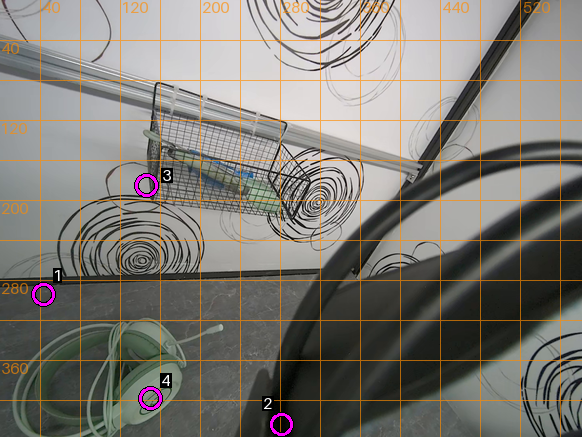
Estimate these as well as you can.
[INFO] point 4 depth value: 403 mm
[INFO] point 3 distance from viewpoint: 580 mm
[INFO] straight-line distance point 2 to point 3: 612 mm
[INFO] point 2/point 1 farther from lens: Point 1
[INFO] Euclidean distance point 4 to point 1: 333 mm
